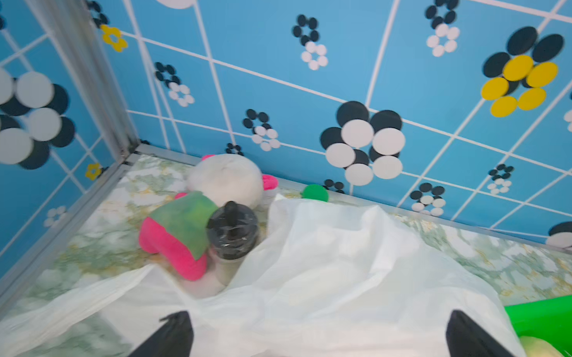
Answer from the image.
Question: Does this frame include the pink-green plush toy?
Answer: Yes

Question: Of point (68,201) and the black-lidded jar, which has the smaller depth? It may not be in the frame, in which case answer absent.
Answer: The black-lidded jar

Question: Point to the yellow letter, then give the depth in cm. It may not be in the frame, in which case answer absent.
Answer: absent

